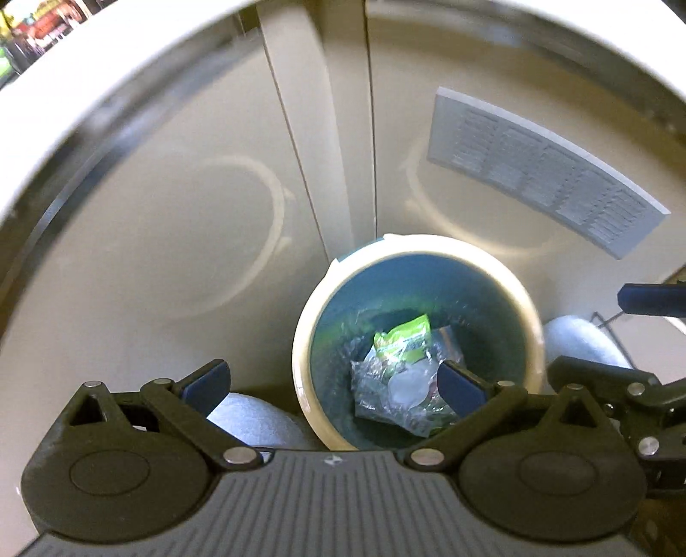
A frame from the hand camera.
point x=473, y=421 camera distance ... 0.071 m.
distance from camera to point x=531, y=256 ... 0.318 m.
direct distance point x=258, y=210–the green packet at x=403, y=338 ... 0.360 m.
